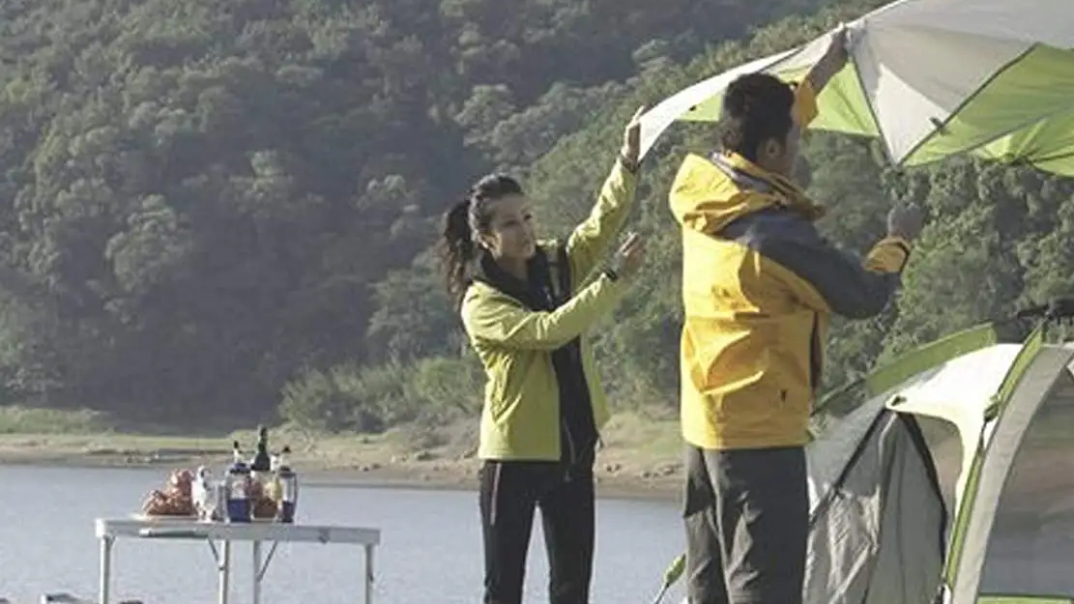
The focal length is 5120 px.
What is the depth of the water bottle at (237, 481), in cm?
1586.5
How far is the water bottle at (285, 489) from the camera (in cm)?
1602.8
